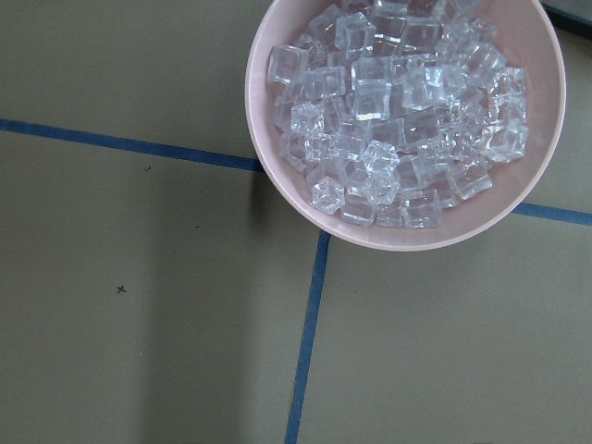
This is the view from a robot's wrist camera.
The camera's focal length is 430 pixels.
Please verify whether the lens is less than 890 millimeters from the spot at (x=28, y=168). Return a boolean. true
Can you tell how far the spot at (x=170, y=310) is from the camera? about 376 millimeters
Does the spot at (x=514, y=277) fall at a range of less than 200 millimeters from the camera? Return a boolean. false
